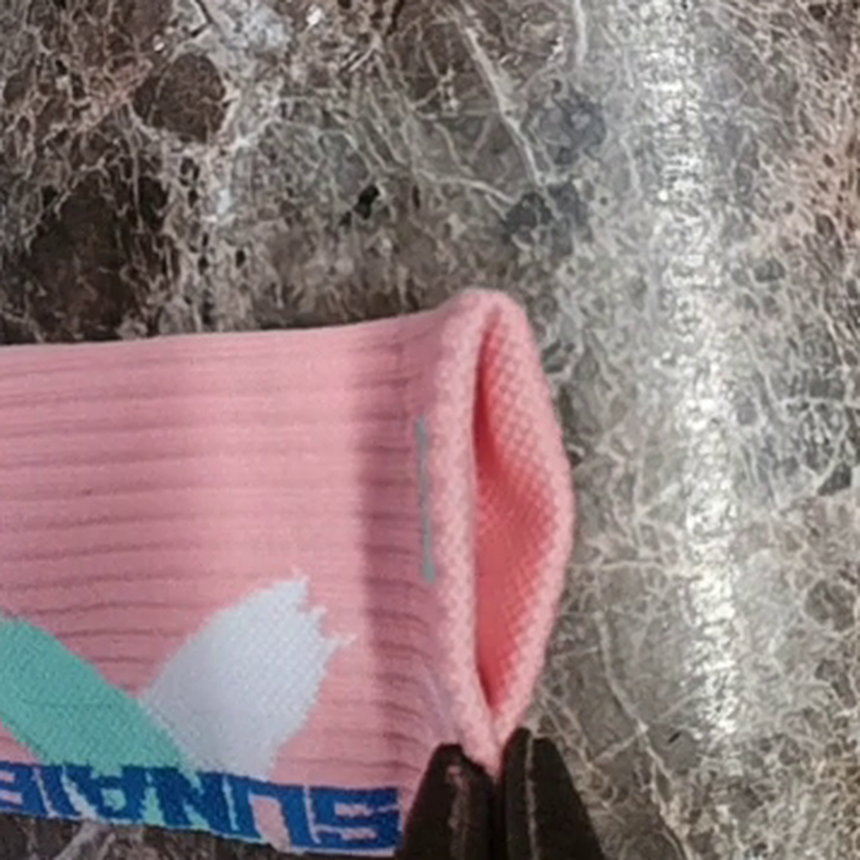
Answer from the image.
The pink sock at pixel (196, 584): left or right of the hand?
left
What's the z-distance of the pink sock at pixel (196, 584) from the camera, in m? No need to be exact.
0.12
